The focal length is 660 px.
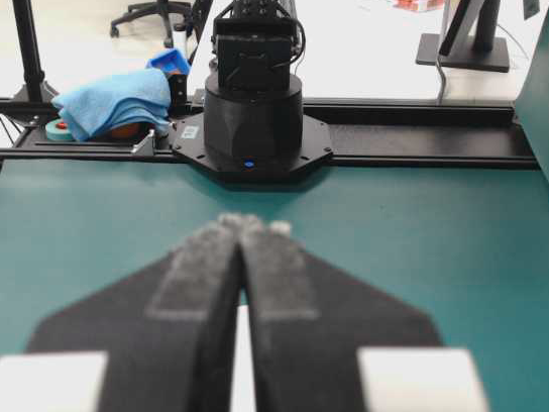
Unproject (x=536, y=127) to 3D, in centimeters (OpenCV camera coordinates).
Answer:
(34.2, -10.2, 86.9)

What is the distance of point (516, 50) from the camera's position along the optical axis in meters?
1.378

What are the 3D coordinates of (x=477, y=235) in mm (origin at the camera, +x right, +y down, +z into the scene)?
(225, 33, 734)

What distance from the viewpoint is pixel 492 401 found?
0.516m

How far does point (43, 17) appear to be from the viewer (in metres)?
4.465

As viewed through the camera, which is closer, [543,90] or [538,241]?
[538,241]

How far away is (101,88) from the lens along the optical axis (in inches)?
36.57

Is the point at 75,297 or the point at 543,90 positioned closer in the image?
the point at 75,297

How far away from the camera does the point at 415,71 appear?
49.27 inches

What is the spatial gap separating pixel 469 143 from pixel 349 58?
44.2cm

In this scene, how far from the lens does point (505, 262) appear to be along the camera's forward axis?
27.13 inches

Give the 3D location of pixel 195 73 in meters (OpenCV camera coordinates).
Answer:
(-0.141, -0.237, 1.168)

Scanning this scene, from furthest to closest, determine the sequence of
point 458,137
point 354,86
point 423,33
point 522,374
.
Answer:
1. point 423,33
2. point 354,86
3. point 458,137
4. point 522,374

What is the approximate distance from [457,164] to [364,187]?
0.485 ft

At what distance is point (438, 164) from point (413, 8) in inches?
36.32

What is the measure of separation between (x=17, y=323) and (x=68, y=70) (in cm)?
317.0

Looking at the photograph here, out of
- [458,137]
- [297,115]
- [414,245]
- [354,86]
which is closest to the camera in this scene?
[414,245]

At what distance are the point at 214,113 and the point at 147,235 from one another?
0.187 metres

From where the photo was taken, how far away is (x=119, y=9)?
15.355ft

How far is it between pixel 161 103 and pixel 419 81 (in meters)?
0.498

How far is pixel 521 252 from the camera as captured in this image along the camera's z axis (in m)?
0.706

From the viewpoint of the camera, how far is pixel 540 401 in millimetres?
518

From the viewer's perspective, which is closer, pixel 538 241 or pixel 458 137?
pixel 538 241
